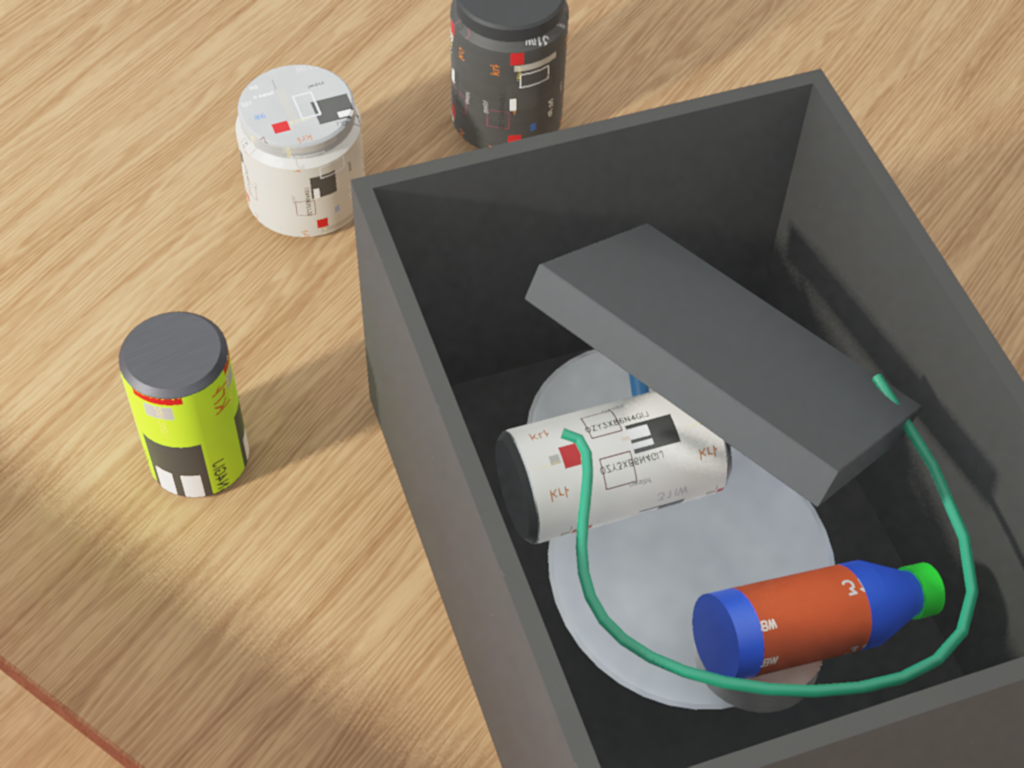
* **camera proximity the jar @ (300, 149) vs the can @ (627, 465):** can
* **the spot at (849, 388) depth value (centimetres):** 89.3
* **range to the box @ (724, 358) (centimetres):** 86.9
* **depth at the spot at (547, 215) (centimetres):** 98.4
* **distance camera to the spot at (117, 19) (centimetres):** 130.6
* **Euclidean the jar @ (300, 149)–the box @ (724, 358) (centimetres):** 37.9
